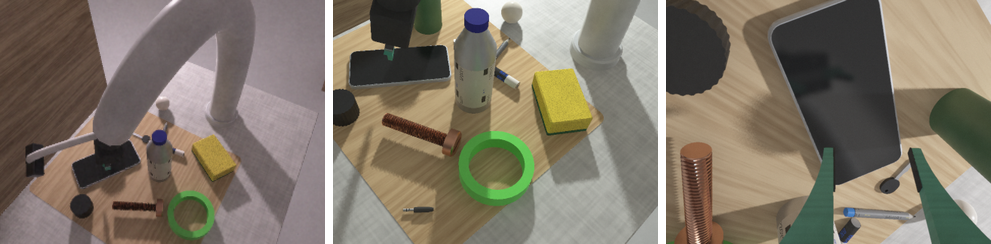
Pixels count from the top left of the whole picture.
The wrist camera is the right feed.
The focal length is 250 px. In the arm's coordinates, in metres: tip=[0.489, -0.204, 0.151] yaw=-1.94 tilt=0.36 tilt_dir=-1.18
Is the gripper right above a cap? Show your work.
Cap: at (694, 48)
Spot straight below the gripper: (845, 110)
Offset right in the image: about -0.089 m
Offset up in the image: about 0.062 m
Image right, in the arm's axes = (cos(yaw), sin(yaw)) = (cos(-1.94), sin(-1.94)) = (-0.361, -0.933)
Image up, in the arm's axes = (-sin(yaw), cos(yaw)) = (0.933, -0.361)
Move = offset right * image right + offset up * image up = -0.089 * (-0.361, -0.933) + 0.062 * (0.933, -0.361) = (0.090, 0.061) m
Goal = tip + move = (0.489, -0.204) + (0.090, 0.061) = (0.579, -0.143) m
Length of the move = sqrt(0.090^2 + 0.061^2) = 0.109 m
Lined up (within 0.02 m)? 0.109 >= 0.02, so no
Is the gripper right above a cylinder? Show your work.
Cylinder: at (965, 127)
Spot straight below the gripper: (845, 110)
Offset right in the image: about 0.089 m
Offset up in the image: about -0.012 m
Image right, in the arm's axes = (cos(yaw), sin(yaw)) = (cos(-1.94), sin(-1.94)) = (-0.361, -0.933)
Image up, in the arm's axes = (-sin(yaw), cos(yaw)) = (0.933, -0.361)
Move = offset right * image right + offset up * image up = 0.089 * (-0.361, -0.933) + (-0.012) * (0.933, -0.361) = (-0.043, -0.079) m
Goal = tip + move = (0.489, -0.204) + (-0.043, -0.079) = (0.446, -0.283) m
Length of the move = sqrt((-0.043)^2 + (-0.079)^2) = 0.090 m
Lined up (within 0.02 m)? 0.090 >= 0.02, so no
